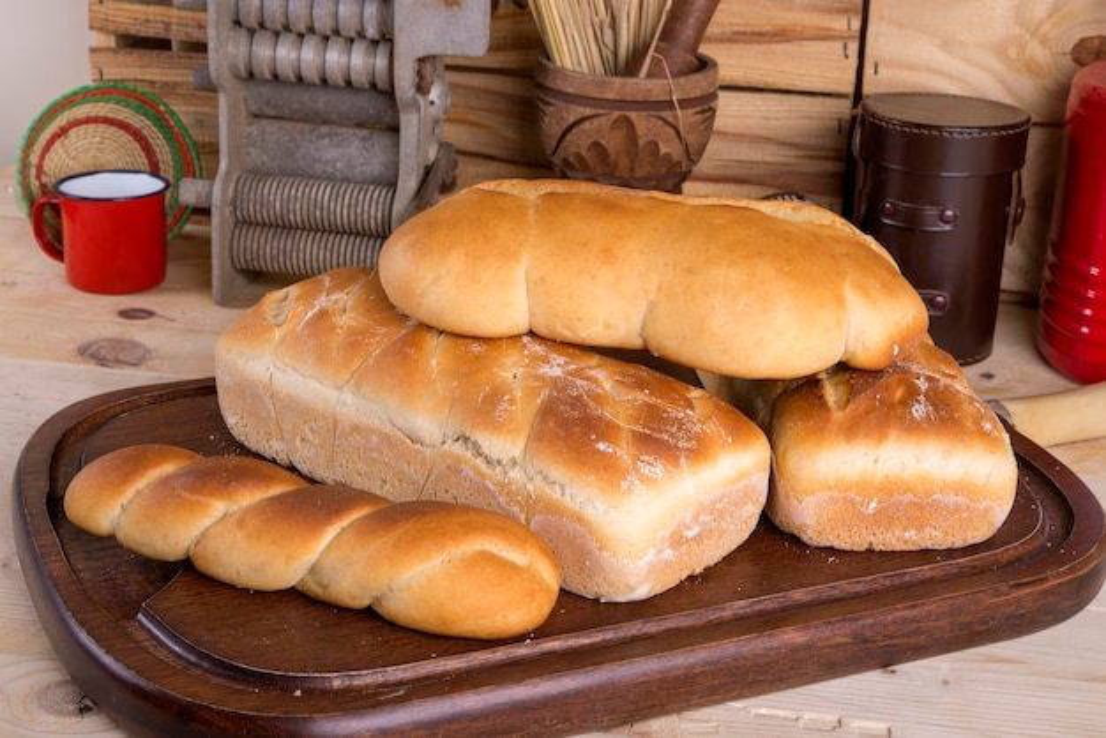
Q1. how far away is the large rectangular bread loaf seen at (497, 433) from the camera in this shot
[meters] Reply in plain English.
A1. From the viewpoint of this photo, the large rectangular bread loaf seen at (497, 433) is 1.13 metres away.

Q2. What is the depth value of the red enamel mug seen at (108, 230)? [meters] Reply in plain English.
A2. The depth at the red enamel mug seen at (108, 230) is 1.49 metres.

Q3. Is the brown leather container seen at (944, 202) or is the braided bread loaf seen at (320, 541) the farther one from the camera? Reply in plain English.
A3. Comparing how far the brown leather container seen at (944, 202) and the braided bread loaf seen at (320, 541) are from the camera, the farther is the brown leather container.

Q4. Checking: how far is the white rim on mug seen at (112, 184) from my camera right now? [meters] Reply in plain English.
A4. The z-distance from the camera to the white rim on mug seen at (112, 184) is 1.53 metres.

